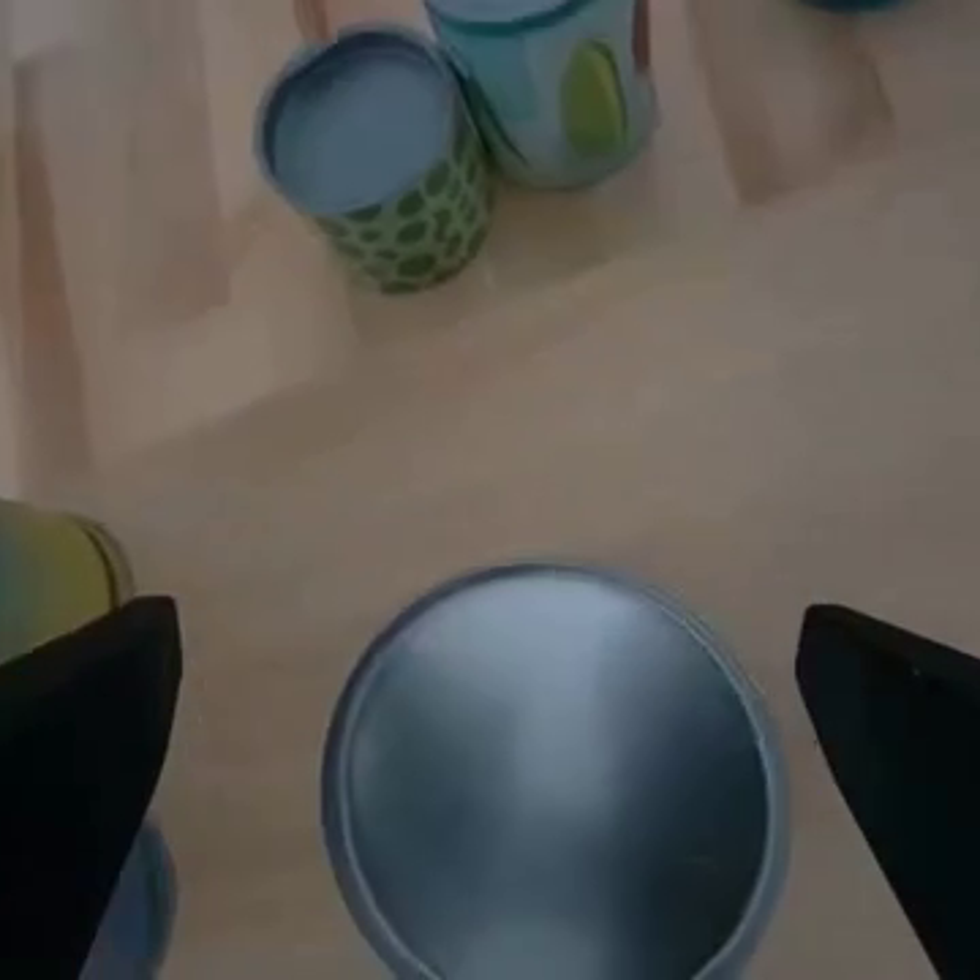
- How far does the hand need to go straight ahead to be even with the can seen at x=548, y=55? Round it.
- Approx. 16 cm
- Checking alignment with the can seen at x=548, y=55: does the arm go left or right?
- Right
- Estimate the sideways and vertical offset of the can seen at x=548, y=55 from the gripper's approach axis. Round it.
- 2 cm to the right and 9 cm up
